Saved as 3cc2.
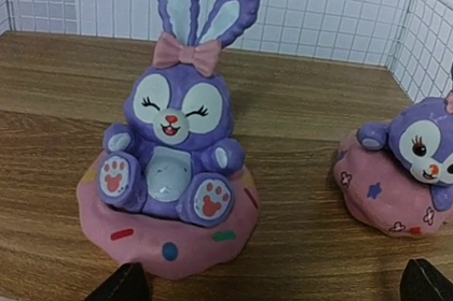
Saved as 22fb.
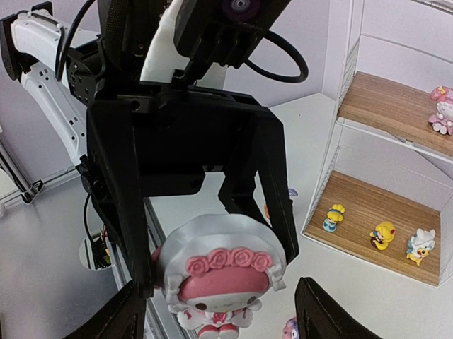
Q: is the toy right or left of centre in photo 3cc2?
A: Right
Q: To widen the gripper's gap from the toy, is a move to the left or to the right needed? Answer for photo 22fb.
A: Left
